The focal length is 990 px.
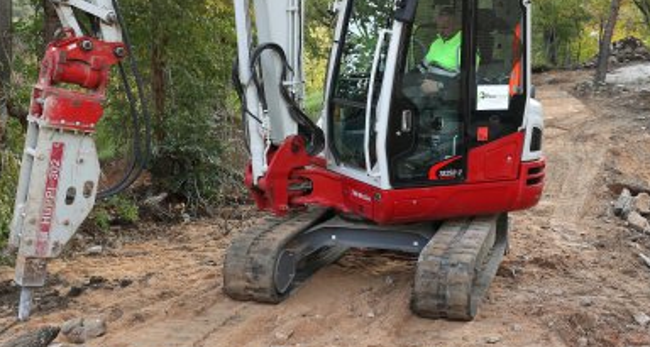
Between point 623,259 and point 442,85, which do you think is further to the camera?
point 623,259

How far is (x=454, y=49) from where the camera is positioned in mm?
7192

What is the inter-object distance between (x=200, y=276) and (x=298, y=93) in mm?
1773

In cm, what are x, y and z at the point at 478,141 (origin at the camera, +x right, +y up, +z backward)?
(116, 24, -741)

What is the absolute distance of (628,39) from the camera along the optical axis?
33049 mm

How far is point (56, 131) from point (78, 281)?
256cm

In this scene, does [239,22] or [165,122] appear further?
[165,122]

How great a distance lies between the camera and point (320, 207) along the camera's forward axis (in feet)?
26.8

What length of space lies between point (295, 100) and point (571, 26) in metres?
23.5

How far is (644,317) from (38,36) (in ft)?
22.9

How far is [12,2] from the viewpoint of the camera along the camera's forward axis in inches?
399

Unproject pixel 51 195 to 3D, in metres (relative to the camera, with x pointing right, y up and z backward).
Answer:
(-1.56, -0.12, -5.82)

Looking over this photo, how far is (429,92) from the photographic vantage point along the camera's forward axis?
7238mm

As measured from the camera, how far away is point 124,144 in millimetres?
11536

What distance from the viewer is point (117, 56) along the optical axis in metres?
6.14

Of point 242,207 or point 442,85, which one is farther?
point 242,207

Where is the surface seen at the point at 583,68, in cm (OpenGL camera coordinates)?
(758, 308, -2840)

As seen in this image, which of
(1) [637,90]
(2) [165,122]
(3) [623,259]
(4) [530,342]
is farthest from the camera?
(1) [637,90]

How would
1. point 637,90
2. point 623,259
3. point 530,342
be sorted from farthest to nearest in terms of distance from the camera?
point 637,90 > point 623,259 > point 530,342

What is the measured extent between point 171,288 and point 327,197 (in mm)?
1416

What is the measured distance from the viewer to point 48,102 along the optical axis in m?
5.74

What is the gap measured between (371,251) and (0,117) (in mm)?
3513

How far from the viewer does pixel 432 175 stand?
24.2ft
